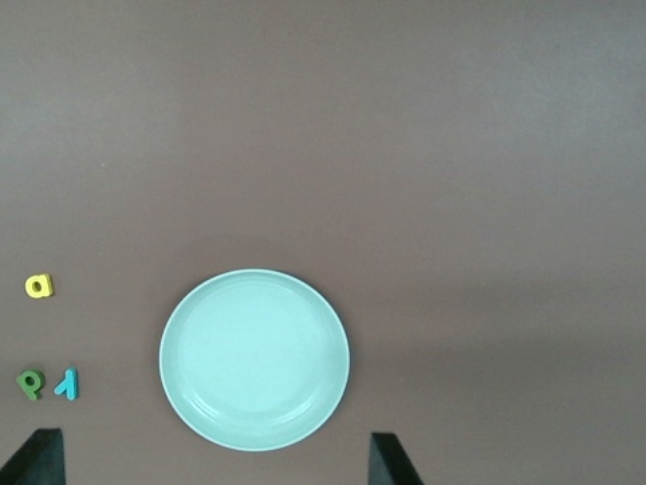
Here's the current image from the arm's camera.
Input: Is the green plate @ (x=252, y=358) left or right of the robot hand? Reply in plain English.
Output: For the green plate, it's right.
Input: How far must you still advance to be level with the green plate in m? Reply in plain English.
Output: 0.388 meters more.
